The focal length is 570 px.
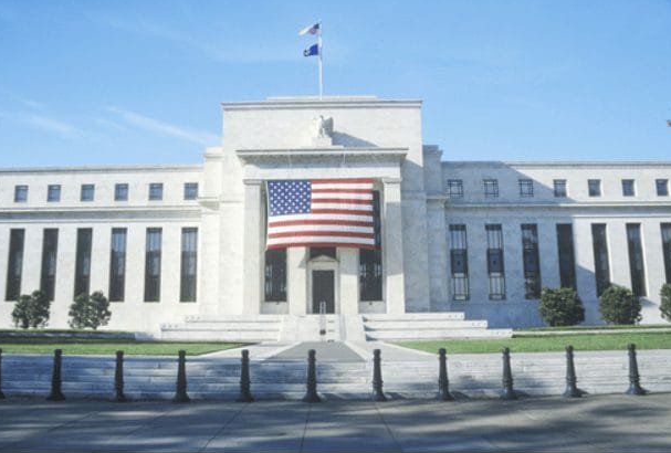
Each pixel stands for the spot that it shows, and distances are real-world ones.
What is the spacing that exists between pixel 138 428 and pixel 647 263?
163ft

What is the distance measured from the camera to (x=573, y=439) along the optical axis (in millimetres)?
9010

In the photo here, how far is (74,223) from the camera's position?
164 feet

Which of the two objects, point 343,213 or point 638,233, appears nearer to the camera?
point 343,213

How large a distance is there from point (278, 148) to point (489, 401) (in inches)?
1297

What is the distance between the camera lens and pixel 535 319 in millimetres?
47438

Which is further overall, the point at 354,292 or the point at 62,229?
the point at 62,229

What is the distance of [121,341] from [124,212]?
20.2 m

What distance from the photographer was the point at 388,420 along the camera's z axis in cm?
1085

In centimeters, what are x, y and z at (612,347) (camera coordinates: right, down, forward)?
(1069, 466, 2204)

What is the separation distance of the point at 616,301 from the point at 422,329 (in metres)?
16.3

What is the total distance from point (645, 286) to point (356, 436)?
4775 cm

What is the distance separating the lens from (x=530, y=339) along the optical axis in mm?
29537

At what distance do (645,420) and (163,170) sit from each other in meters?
46.0

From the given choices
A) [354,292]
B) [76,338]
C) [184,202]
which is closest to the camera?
[76,338]

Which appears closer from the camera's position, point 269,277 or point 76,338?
point 76,338

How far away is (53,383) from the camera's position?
45.7 ft

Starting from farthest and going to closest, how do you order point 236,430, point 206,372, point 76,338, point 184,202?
point 184,202 > point 76,338 > point 206,372 > point 236,430

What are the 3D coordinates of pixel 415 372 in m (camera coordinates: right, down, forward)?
(2.15, 3.95, 15.42)

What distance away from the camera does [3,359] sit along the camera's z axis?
54.5 feet

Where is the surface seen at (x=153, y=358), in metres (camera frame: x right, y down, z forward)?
(-5.75, 4.16, 18.00)

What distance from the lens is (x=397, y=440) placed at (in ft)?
29.6

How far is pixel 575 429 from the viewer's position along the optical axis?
986 centimetres
